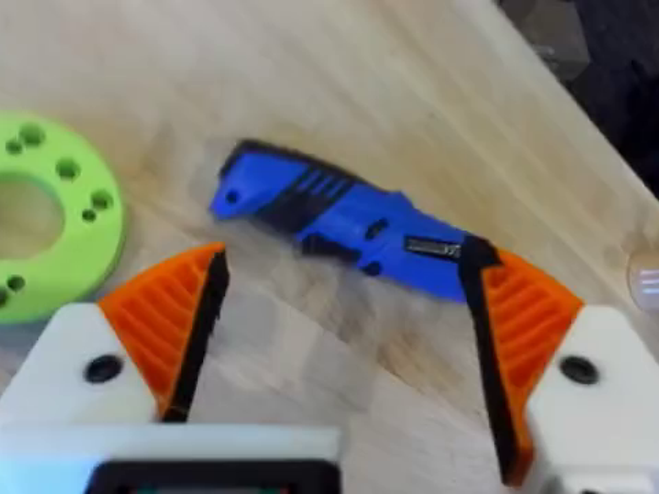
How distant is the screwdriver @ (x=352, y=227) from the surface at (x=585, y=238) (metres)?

Approximately 0.272 m

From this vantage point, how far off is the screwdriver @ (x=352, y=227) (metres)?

Approximately 0.271 m

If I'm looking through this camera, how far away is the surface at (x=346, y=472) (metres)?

Approximately 0.298 m

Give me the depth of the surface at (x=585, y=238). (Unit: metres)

Approximately 0.441 m

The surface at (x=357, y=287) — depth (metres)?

Approximately 0.317 m

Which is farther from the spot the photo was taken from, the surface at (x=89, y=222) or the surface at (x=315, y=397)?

The surface at (x=315, y=397)

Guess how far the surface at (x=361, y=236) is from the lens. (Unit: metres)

Approximately 0.272 m

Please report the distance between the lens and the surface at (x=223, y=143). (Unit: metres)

Approximately 0.280 m

